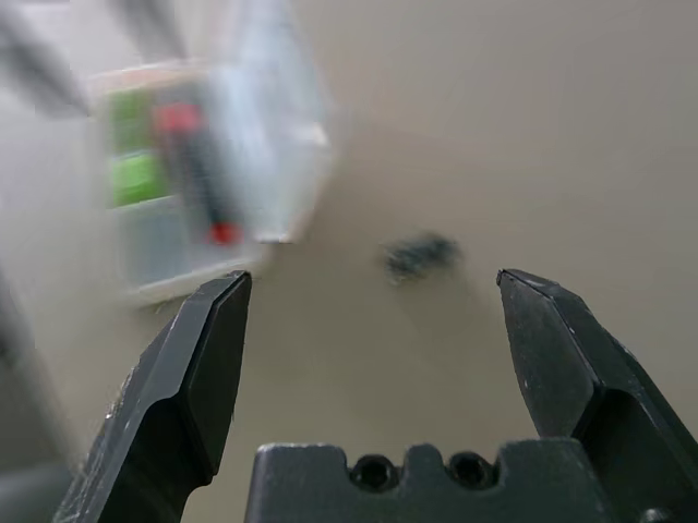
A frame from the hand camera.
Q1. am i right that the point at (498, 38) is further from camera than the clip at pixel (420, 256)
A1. yes

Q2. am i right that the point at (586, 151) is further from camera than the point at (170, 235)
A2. yes

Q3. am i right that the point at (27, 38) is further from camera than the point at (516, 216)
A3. yes

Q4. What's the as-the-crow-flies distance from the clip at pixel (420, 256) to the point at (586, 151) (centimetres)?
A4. 17.2

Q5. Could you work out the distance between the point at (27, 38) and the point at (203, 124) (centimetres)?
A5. 20.5

